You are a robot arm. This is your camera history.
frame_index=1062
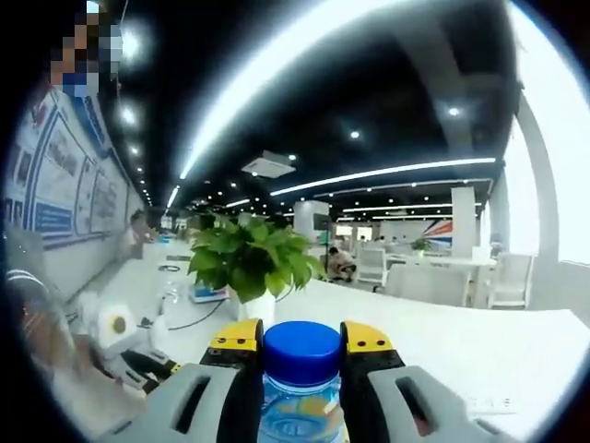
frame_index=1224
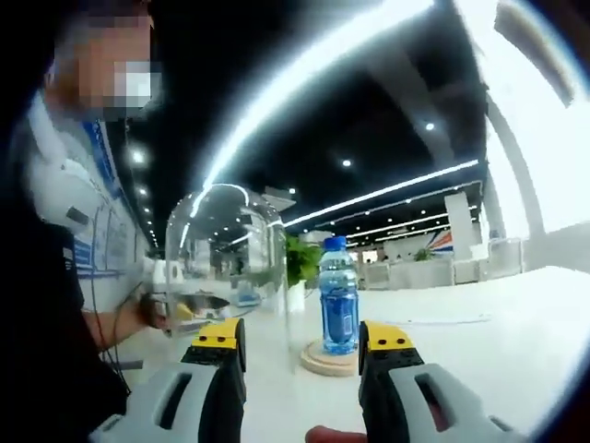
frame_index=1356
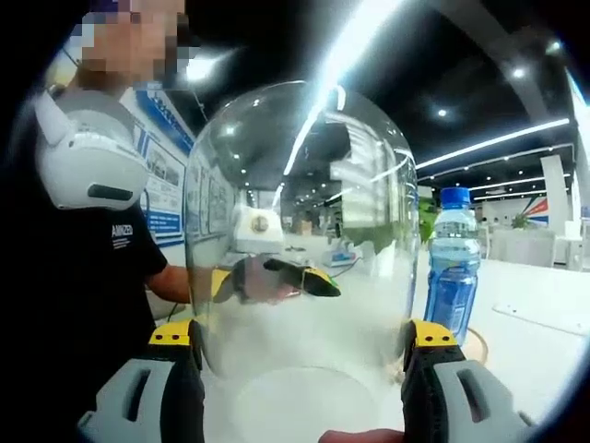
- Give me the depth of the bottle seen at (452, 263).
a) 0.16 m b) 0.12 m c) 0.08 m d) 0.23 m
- a
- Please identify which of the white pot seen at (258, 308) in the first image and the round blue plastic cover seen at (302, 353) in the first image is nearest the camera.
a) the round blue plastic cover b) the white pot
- a
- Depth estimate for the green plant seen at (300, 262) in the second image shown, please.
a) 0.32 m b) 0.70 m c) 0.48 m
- b
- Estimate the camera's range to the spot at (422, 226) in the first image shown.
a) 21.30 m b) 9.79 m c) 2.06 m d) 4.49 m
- d
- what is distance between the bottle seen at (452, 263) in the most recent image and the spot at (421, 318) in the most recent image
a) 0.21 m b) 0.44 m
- a
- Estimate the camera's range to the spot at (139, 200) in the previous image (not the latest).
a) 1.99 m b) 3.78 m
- b
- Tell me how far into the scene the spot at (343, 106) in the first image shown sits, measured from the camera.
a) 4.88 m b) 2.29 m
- b
